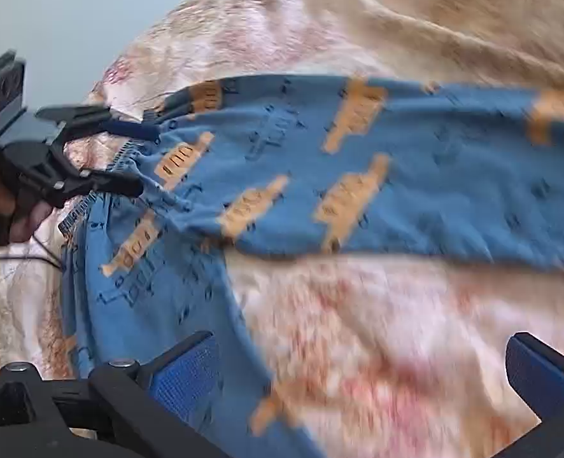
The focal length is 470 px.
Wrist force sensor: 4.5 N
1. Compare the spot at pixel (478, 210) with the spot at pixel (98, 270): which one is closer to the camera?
The spot at pixel (478, 210) is closer to the camera.
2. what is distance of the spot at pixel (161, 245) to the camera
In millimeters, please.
I'd estimate 454 millimetres.
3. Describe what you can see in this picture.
Blue pants with an orange and dark print are spread out on a pink and cream patterned fabric, with a black gripper at their waistband and the jaws of another gripper at the bottom of the view.
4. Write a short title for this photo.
Gripper handling blue patterned pants
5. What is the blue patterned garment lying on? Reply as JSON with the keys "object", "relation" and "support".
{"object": "blue patterned garment", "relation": "on", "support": "pink and cream patterned fabric"}
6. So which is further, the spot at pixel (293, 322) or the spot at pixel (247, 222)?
The spot at pixel (247, 222) is further.
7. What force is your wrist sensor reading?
My wrist force sensor reads 4.5 N.
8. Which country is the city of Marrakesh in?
Morocco
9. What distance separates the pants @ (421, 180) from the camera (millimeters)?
The pants @ (421, 180) sits about 350 millimetres away.
